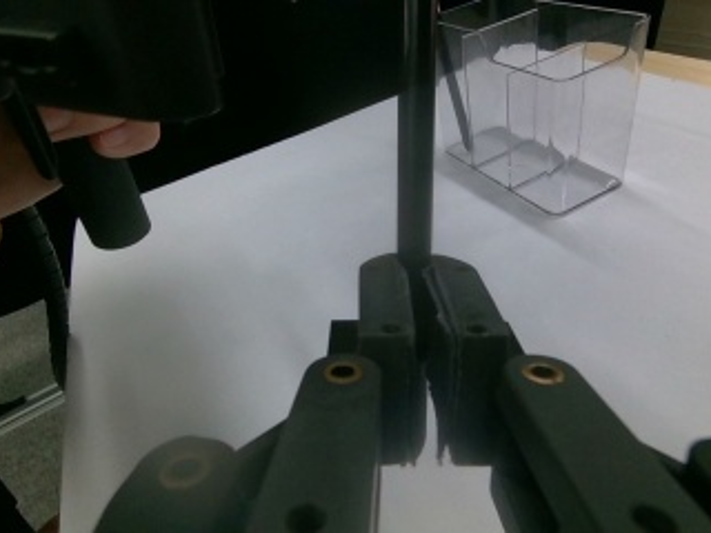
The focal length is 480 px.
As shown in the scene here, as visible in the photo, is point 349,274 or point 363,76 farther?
point 363,76

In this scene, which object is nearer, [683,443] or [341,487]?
[341,487]

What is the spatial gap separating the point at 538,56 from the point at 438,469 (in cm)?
26.6

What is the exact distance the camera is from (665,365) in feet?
0.657

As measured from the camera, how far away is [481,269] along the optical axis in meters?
0.271

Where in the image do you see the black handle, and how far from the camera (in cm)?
(414, 143), 7.8 cm

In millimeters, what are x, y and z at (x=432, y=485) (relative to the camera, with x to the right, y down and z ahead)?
(30, 85, 186)

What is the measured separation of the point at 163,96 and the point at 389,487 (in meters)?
0.165

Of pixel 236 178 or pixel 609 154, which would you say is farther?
pixel 236 178

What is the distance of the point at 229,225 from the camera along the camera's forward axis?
14.74 inches

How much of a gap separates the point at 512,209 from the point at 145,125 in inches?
8.77

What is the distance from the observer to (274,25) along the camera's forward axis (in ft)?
2.259

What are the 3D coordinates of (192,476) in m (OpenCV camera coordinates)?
(-0.018, 0.023, 0.054)

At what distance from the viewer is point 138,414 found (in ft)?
0.819

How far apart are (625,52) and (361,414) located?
0.870 ft

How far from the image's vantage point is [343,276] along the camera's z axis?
11.62 inches

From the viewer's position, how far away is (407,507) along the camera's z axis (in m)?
0.182

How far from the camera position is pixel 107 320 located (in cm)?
31.8
